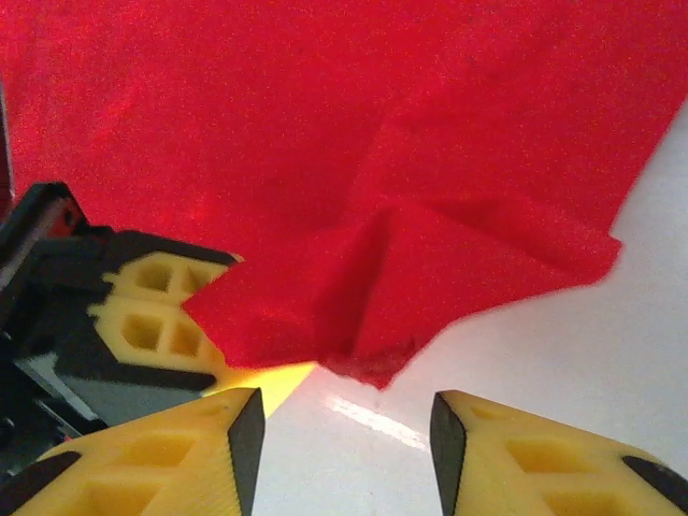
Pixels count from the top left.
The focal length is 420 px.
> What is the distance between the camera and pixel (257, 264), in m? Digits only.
0.113
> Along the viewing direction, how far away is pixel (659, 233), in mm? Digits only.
148
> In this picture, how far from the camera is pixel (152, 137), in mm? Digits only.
300
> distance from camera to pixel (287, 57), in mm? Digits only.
228
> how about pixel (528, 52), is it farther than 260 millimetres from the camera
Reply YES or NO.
NO
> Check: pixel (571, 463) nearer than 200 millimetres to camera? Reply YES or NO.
YES
